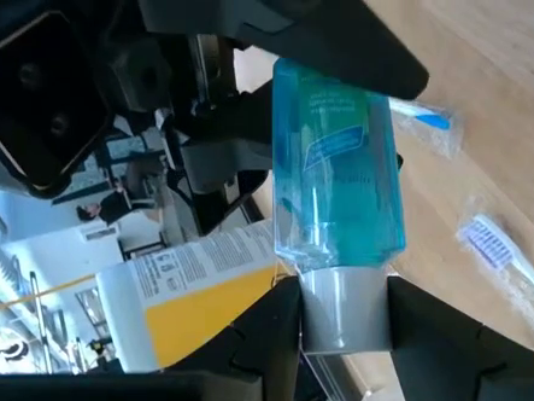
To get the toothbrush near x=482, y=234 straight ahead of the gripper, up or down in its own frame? down
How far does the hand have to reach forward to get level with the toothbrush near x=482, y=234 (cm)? around 10.0 centimeters
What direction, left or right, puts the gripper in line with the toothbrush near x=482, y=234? right
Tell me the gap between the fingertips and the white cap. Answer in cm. around 1.8 centimeters
